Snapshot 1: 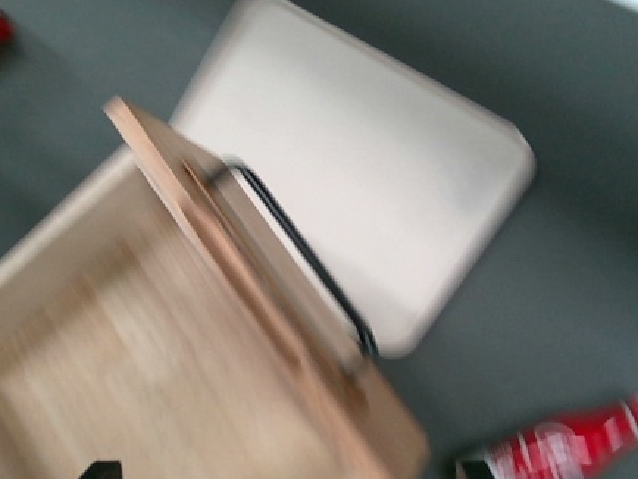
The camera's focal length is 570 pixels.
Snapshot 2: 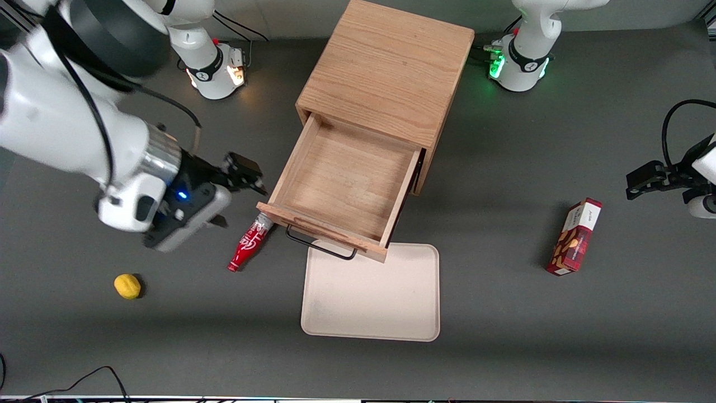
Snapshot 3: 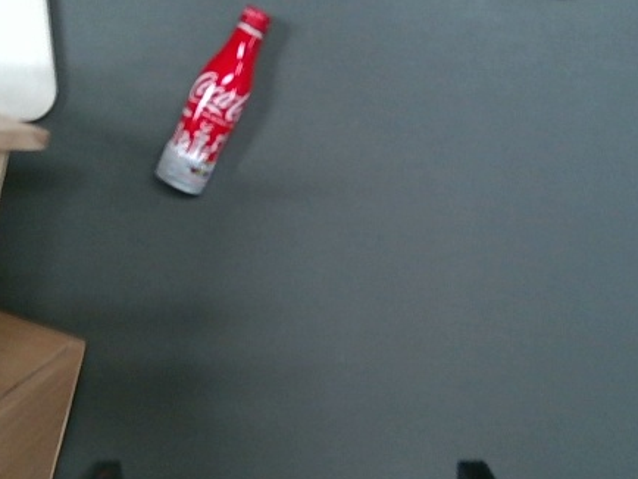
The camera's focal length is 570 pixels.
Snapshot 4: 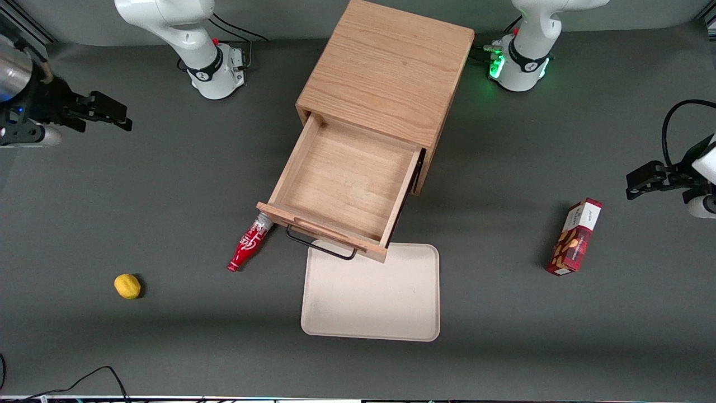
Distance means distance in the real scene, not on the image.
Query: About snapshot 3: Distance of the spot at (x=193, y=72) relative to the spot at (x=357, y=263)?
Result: 27.3 cm
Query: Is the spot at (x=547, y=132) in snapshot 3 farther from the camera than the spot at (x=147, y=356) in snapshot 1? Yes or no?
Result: yes
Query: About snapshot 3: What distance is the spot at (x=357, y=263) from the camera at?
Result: 65.1 cm
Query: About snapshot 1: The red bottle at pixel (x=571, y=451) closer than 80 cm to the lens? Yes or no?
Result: yes
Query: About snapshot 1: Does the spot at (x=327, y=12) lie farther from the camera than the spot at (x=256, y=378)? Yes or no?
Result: yes
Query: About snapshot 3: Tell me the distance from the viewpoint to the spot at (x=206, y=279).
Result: 66.0 cm
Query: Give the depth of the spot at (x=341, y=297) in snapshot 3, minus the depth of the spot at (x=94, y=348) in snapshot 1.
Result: 24.7 cm
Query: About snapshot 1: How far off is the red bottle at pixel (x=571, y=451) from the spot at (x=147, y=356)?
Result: 39.8 cm
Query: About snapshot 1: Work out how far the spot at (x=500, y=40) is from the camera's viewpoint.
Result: 60.3 cm
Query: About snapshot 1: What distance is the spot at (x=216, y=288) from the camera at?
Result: 38.9 cm
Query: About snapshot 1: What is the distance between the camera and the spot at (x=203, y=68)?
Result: 69.4 cm
